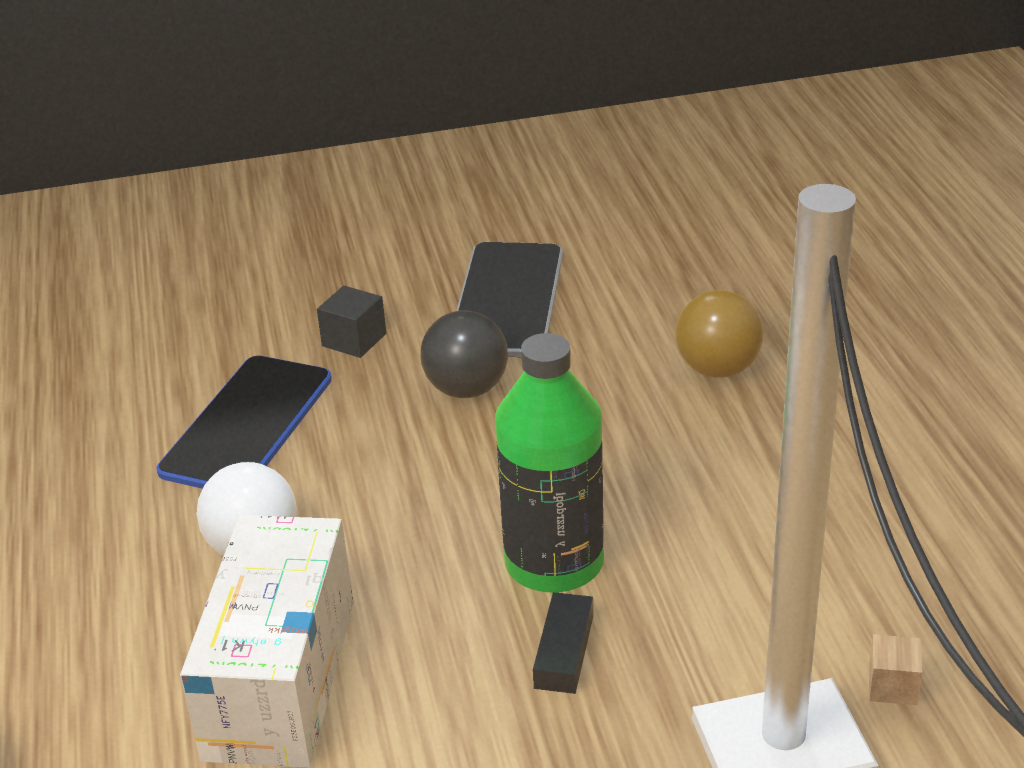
Need the closer of the surface at (340, 543) and the block located at (351, 321) to the camera.
(a) the surface at (340, 543) (b) the block located at (351, 321)
(a)
Need the closer of the surface at (278, 325) and the ball located at (241, 499) to the camera.
(a) the surface at (278, 325) (b) the ball located at (241, 499)
(b)
Need the closer of the cube located at (895, 669) and the surface at (487, 361) to the camera.
(a) the cube located at (895, 669) (b) the surface at (487, 361)
(a)
Need the closer of the surface at (227, 560) and the surface at (317, 313) to the camera.
(a) the surface at (227, 560) (b) the surface at (317, 313)
(a)
